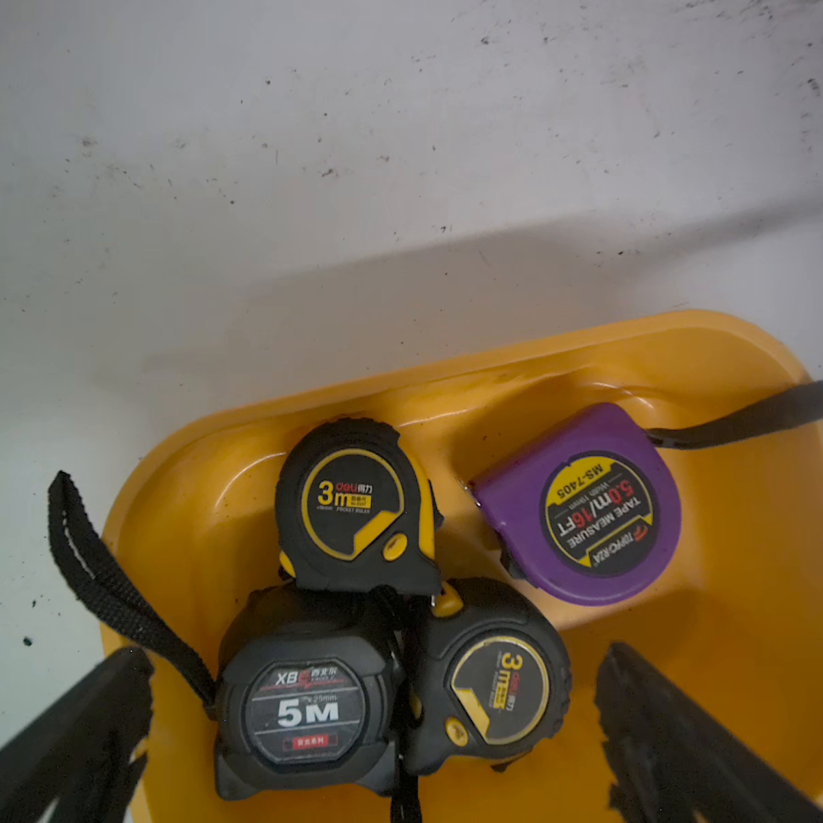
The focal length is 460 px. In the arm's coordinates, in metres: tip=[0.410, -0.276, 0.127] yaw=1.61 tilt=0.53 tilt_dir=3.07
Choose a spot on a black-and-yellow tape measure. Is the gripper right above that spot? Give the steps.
Black-and-yellow tape measure: at (356, 509)
Going straight down, the gripper lands at: (361, 567)
Error right in the image: about -0.002 m
Error up in the image: about 0.020 m
Image right, in the arm's axes = (cos(yaw), sin(yaw)) = (cos(1.61), sin(1.61)) = (-0.039, 0.999)
Image up, in the arm's axes = (-sin(yaw), cos(yaw)) = (-0.999, -0.039)
Move = error right * image right + error up * image up = -0.002 * (-0.039, 0.999) + 0.020 * (-0.999, -0.039) = (-0.020, -0.003) m
Target = tip + move = (0.410, -0.276) + (-0.020, -0.003) = (0.390, -0.279) m
Length of the move = sqrt((-0.020)^2 + (-0.003)^2) = 0.02022 m
Lined up (within 0.02 m)? 0.02022 >= 0.02, so no
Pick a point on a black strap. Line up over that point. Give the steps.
Black strap: at (804, 404)
Going straight down, the gripper lands at: (361, 567)
Error right in the image: about 0.143 m
Error up in the image: about 0.054 m
Image right, in the arm's axes = (cos(yaw), sin(yaw)) = (cos(1.61), sin(1.61)) = (-0.039, 0.999)
Image up, in the arm's axes = (-sin(yaw), cos(yaw)) = (-0.999, -0.039)
Move = error right * image right + error up * image up = 0.143 * (-0.039, 0.999) + 0.054 * (-0.999, -0.039) = (-0.060, 0.141) m
Target = tip + move = (0.410, -0.276) + (-0.060, 0.141) = (0.350, -0.135) m
Length of the move = sqrt((-0.060)^2 + 0.141^2) = 0.153 m
Lined up already (within 0.02 m)? 0.153 >= 0.02, so no
